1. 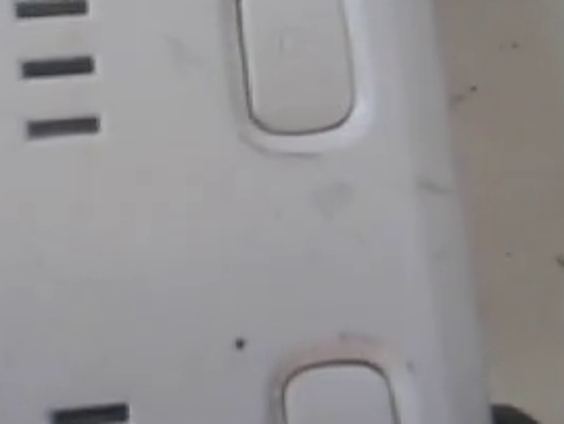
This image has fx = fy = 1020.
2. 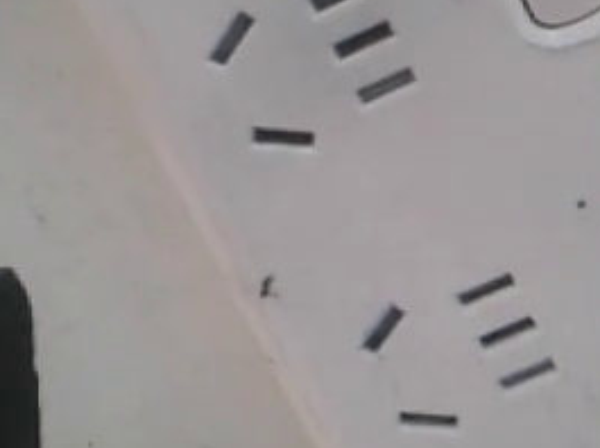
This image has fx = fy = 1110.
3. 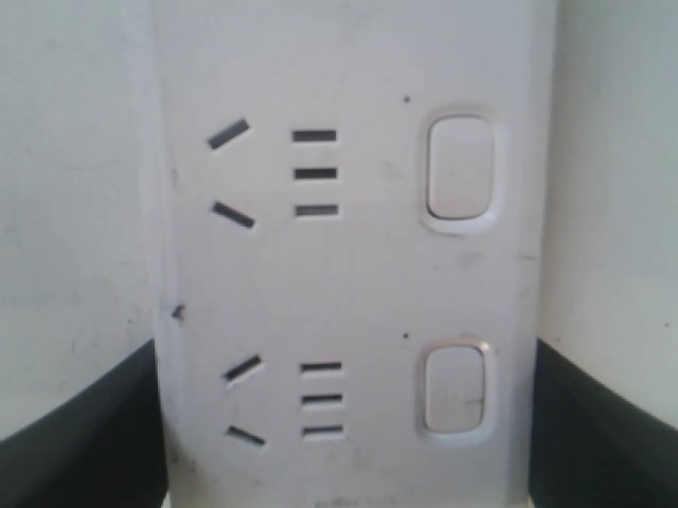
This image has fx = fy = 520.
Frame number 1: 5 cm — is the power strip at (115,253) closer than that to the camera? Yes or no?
No

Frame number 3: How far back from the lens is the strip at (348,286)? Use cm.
7.1 cm

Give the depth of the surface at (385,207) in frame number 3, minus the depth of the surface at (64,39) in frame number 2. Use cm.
-10.0 cm

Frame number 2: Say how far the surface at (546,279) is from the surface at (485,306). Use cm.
0.9 cm

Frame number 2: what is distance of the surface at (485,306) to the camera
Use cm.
14.3 cm

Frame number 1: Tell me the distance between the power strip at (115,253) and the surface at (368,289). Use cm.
2.5 cm

